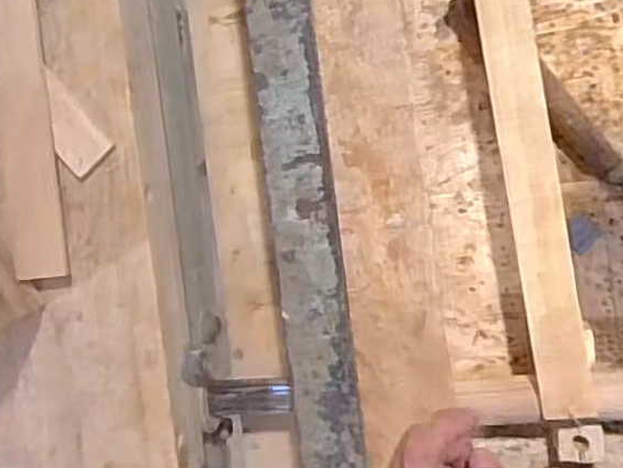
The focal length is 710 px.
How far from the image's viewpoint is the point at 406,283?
459 mm

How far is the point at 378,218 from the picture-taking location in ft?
1.488

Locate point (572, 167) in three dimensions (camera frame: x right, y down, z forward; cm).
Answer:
(19.1, -5.0, 52.6)

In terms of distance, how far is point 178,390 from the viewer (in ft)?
1.618

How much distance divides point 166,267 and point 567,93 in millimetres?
313

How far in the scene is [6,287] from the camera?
1.460 ft

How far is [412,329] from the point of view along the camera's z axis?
0.464m

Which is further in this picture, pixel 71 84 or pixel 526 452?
pixel 526 452

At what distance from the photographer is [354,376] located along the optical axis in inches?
18.87

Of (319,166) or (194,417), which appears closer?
(319,166)

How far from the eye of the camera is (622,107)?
51.3 cm

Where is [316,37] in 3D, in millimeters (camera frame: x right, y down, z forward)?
(3, -125, 439)

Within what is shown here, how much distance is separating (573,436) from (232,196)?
305 mm

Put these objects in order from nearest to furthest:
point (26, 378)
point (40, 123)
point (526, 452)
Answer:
point (40, 123) < point (26, 378) < point (526, 452)

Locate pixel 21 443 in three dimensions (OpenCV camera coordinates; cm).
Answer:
(-20.0, 14.1, 50.7)

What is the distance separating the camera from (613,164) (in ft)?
1.673

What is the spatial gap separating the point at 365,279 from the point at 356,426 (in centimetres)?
9.9

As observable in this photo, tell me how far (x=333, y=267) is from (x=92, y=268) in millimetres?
159

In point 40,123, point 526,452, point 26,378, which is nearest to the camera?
point 40,123

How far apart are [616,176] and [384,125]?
183 mm

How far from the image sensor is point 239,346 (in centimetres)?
59.0

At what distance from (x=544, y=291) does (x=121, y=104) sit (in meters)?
0.306

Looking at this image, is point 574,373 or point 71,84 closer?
point 71,84
